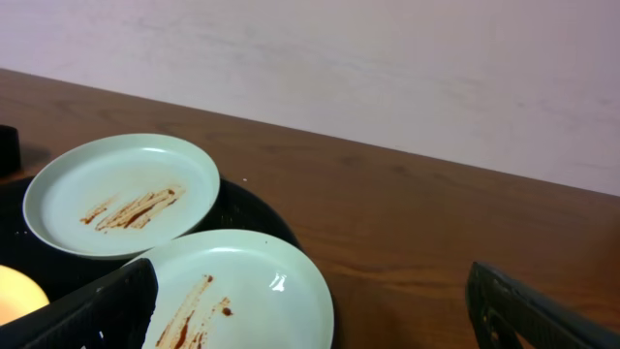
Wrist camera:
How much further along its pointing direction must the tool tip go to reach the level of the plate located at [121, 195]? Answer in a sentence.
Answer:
In the pointing direction, the distance still to close between the jaws and the plate located at [121, 195] is 22.3 centimetres.
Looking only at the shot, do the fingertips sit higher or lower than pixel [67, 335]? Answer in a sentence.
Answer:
The fingertips are higher in the shot.
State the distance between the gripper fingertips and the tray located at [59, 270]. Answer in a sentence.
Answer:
The separation between the fingertips and the tray measures 27.7 centimetres.
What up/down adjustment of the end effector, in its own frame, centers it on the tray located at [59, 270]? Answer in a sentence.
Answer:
In gripper coordinates, the vertical correction needed to align with the tray located at [59, 270] is 11.6 centimetres down.
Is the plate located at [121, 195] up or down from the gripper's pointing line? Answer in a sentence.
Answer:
In the end effector's frame, pointing straight at the plate located at [121, 195] requires the gripper to move down.
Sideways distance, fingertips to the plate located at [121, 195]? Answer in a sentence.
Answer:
The arm's lateral step to align the jaws with the plate located at [121, 195] is 20.1 centimetres to the left.
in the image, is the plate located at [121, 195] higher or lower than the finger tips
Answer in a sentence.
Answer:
In the image, the plate located at [121, 195] appears higher than the finger tips.
